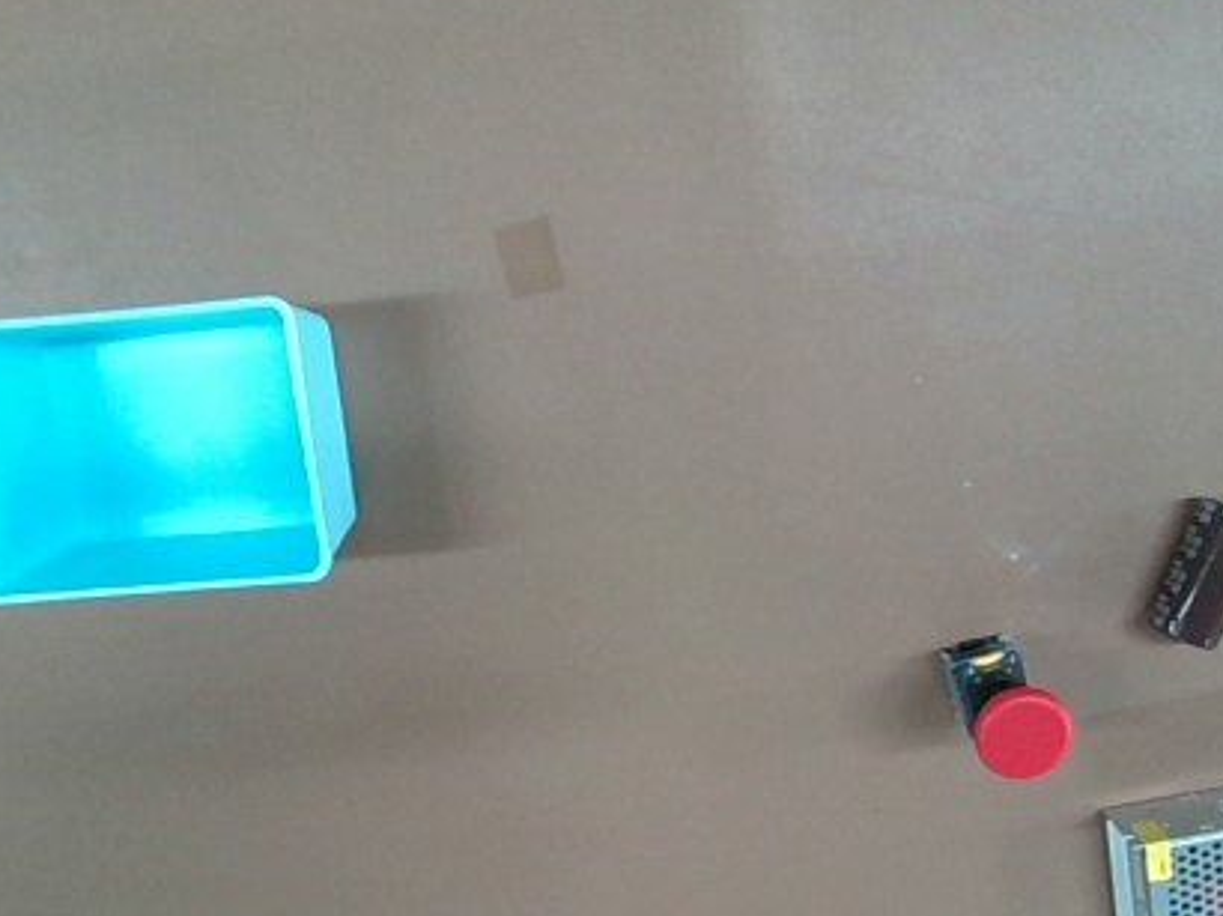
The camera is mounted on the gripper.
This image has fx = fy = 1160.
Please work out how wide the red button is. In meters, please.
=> 0.039 meters.
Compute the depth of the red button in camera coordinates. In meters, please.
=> 0.453 meters.
